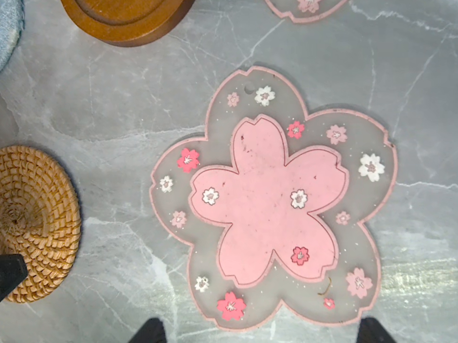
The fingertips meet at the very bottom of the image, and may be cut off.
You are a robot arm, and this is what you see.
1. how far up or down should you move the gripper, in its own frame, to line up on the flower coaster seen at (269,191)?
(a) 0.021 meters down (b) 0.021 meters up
a
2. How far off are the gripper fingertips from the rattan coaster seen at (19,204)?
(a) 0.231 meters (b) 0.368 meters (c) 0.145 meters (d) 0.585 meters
a
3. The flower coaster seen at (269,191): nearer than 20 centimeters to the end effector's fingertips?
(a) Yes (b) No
a
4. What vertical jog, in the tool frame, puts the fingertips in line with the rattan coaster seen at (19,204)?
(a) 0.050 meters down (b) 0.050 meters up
a
